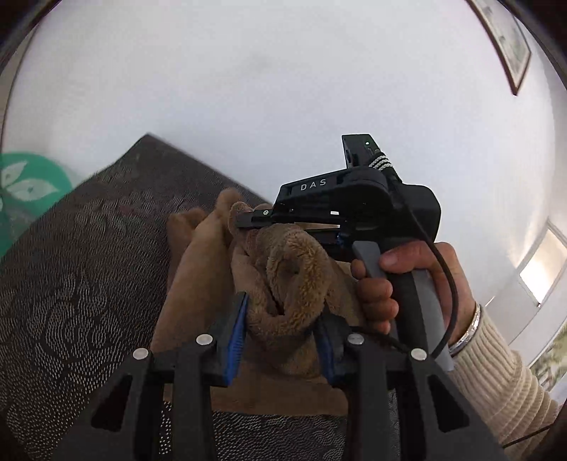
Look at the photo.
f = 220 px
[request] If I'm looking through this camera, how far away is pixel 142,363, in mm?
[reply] 60mm, roughly.
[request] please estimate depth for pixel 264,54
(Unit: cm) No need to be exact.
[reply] Approximately 38cm.
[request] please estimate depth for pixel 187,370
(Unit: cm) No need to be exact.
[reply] About 6cm.
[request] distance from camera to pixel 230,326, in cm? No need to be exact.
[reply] 9cm.
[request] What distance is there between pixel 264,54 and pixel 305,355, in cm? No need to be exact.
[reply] roughly 58cm
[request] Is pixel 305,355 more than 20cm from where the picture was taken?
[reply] no
